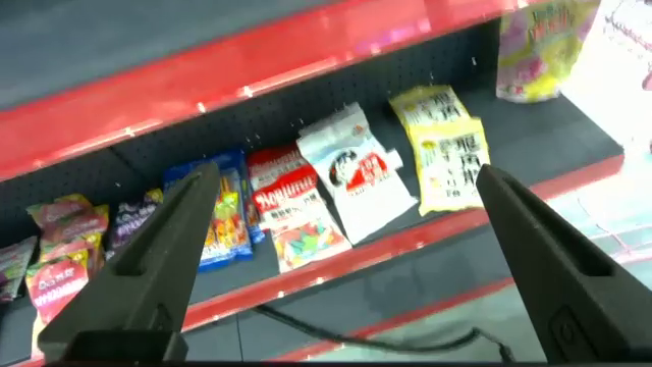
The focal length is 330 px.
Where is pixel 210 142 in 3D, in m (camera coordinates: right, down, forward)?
(-0.235, -0.100, 0.680)

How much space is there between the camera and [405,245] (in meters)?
0.59

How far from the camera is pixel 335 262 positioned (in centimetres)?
57.5

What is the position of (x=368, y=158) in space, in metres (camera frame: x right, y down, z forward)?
(0.076, -0.059, 0.605)

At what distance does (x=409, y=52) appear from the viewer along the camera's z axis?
25.65 inches

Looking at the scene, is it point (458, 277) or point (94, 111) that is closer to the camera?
point (94, 111)

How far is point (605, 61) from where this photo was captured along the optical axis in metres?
0.72

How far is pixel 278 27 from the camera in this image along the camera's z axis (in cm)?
22.1

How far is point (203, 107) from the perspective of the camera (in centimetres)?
23.7

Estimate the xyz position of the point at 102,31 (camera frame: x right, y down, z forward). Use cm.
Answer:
(-17.2, -12.3, 25.6)

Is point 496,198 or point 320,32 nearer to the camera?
point 496,198

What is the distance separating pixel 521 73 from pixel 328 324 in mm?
732

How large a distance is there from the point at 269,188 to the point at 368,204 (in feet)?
0.60

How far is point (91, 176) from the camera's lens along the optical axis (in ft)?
2.19

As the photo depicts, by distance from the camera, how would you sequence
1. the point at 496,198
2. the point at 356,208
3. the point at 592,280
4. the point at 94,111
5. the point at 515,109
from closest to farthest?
the point at 592,280, the point at 496,198, the point at 94,111, the point at 356,208, the point at 515,109

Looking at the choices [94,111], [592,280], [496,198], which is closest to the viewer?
[592,280]

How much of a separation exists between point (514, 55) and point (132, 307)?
28.91 inches

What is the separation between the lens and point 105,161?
0.65m

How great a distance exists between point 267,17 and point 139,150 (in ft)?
1.76

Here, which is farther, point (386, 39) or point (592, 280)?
point (386, 39)

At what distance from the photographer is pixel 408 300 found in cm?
90.3

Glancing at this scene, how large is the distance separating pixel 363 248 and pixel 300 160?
0.21 metres

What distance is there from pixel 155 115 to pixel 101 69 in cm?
4.3
